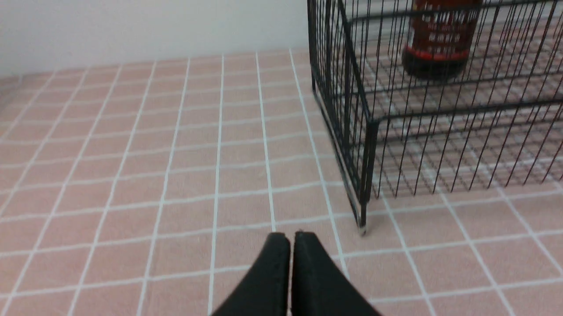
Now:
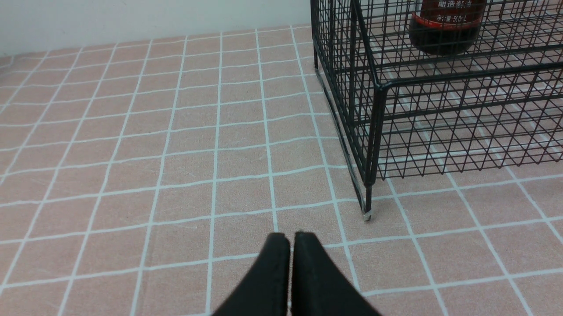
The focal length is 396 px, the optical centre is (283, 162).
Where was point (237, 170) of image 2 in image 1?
[238, 185]
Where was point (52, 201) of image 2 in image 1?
[59, 215]
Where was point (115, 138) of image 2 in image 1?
[121, 156]
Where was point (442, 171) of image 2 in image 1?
[433, 190]
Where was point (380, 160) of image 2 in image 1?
[374, 181]
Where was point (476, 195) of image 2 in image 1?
[466, 210]
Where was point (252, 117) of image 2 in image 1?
[252, 136]
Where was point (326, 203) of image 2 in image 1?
[323, 218]
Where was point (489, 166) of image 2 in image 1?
[477, 188]
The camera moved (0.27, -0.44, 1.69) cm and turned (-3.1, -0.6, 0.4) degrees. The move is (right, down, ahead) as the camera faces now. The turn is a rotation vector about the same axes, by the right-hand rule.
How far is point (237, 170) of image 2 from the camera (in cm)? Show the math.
In image 1: (238, 185)
Lens distortion: small
Corrected for the turn = (238, 185) rotated by (3.1, 0.6, -0.4) degrees = (242, 164)
Parallax in y = 164 - 170 = -6 px, too small to triangulate
Estimated depth ≈ 35.3 cm
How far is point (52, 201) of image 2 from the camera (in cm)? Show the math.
In image 1: (59, 215)
Lens distortion: small
Corrected for the turn = (59, 215) rotated by (3.1, 0.6, -0.4) degrees = (66, 195)
Parallax in x = 66 - 52 = 14 px
Pixels from centre = 66 - 283 = -217 px
Depth = (focal length × move right - pixels from centre × move ahead) / parallax = (396 × 0.27 - (-217) × 1.69) / 14 = (106.92 - (-366.73)) / 14 = 473.65 / 14 = 33.8 cm
